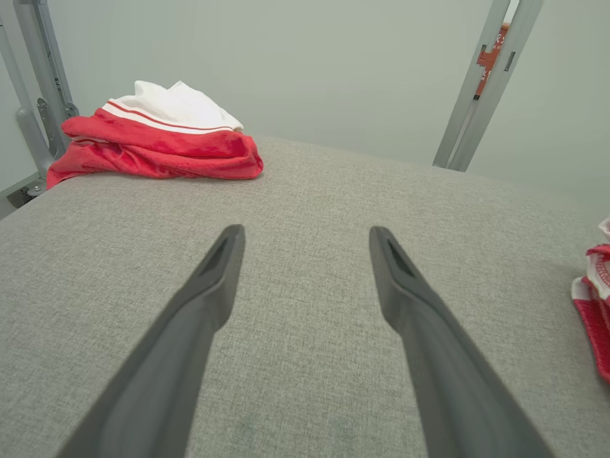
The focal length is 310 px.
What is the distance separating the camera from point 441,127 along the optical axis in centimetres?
68.8

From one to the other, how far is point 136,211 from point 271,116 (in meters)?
0.536

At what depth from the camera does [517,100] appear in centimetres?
62.1

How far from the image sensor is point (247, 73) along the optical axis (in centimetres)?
69.4

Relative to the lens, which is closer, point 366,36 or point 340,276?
point 340,276

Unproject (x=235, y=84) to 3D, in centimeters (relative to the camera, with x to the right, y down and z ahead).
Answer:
(-16.4, -34.0, 71.4)

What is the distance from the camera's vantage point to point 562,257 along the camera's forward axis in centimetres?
28.5

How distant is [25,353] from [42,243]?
0.103 m

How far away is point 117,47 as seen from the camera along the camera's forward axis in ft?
2.321

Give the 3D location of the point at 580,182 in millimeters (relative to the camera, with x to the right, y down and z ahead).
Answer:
(621, -104, 691)

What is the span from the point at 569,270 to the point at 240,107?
2.287 feet

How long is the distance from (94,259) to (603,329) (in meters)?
0.375

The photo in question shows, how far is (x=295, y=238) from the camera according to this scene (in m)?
0.268

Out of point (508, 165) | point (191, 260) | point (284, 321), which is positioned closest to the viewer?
point (284, 321)

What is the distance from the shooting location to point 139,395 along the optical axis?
0.056 meters

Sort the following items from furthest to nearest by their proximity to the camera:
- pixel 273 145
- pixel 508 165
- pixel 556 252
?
1. pixel 508 165
2. pixel 273 145
3. pixel 556 252

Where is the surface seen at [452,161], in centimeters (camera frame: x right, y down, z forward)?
(34.4, -15.8, 72.6)

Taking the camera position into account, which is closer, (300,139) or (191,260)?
(191,260)

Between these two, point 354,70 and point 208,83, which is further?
point 208,83

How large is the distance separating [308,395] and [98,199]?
0.265 meters

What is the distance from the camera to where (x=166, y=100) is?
35.5 cm

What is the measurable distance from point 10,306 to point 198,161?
7.62 inches

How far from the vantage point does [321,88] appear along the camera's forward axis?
2.244 ft
